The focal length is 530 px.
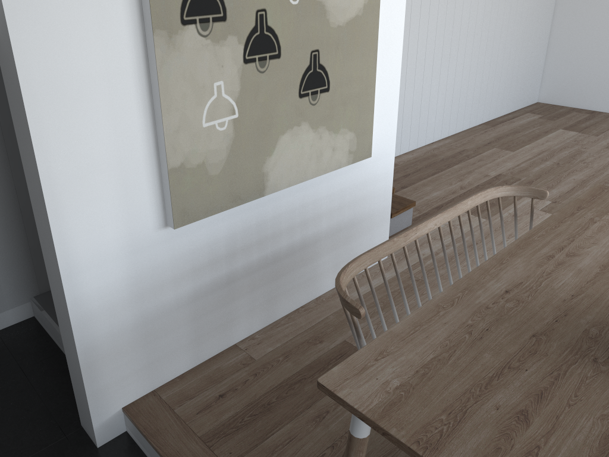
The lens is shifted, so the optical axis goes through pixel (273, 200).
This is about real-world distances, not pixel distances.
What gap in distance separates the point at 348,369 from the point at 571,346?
0.67m

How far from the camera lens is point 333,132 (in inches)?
106

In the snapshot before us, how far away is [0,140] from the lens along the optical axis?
2.83 meters

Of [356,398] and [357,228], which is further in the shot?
[357,228]

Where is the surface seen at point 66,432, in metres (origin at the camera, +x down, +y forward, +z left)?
(1.07, 2.41, 0.95)

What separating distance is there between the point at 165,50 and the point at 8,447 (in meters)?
1.87

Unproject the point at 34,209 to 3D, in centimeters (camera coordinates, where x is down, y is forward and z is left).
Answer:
(3, 198, 90)

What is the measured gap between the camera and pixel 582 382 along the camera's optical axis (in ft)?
4.60

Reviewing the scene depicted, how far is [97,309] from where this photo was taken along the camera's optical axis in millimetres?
2124

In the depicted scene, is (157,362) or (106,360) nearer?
(106,360)

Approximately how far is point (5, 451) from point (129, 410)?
0.57m

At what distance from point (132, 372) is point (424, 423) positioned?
1.46m

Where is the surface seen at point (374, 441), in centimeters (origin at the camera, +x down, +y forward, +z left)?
(99, 215, -41)

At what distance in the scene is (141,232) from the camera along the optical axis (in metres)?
2.16

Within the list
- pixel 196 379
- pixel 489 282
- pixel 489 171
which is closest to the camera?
pixel 489 282

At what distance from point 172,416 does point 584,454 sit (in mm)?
1635

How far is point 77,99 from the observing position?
1826mm

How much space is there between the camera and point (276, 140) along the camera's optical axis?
244 centimetres

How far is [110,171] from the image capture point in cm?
199

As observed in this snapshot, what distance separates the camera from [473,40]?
576 cm

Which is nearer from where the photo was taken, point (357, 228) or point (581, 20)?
point (357, 228)

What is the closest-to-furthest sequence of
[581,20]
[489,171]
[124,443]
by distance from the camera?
[124,443], [489,171], [581,20]

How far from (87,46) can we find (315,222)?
1547 millimetres
